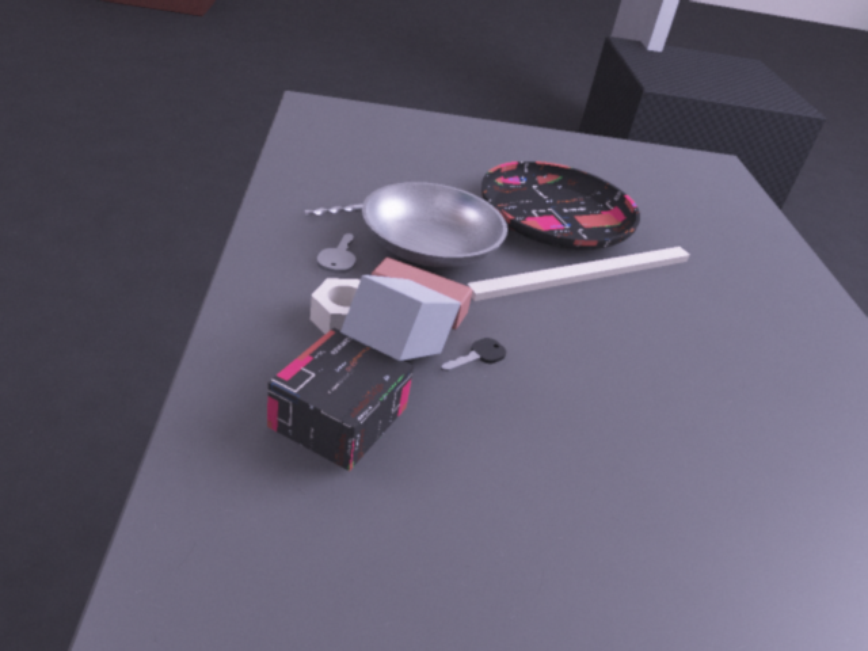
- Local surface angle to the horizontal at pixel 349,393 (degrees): 0
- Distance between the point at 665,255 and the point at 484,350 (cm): 22.5
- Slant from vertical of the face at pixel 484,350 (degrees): 89
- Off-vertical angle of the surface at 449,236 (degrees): 89
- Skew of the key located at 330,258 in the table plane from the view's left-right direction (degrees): 80
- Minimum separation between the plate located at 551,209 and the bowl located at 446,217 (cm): 1.3
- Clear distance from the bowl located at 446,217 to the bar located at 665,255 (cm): 1.5
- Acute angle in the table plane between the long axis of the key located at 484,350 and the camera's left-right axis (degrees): 37
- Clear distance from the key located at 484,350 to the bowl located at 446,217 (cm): 6.8
